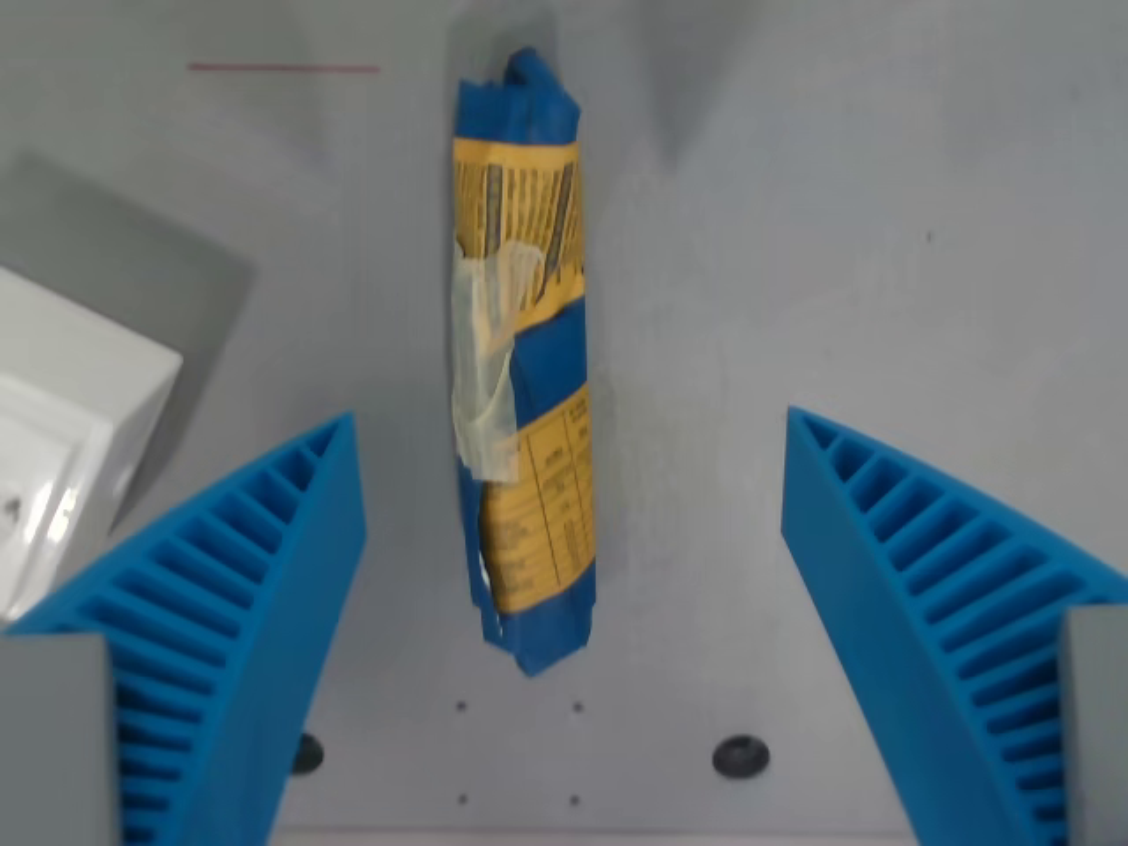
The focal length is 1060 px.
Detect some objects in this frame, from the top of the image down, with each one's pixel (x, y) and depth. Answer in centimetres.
white box: [83, 395], 24.6 cm
blue and yellow packet: [531, 538], 27.1 cm

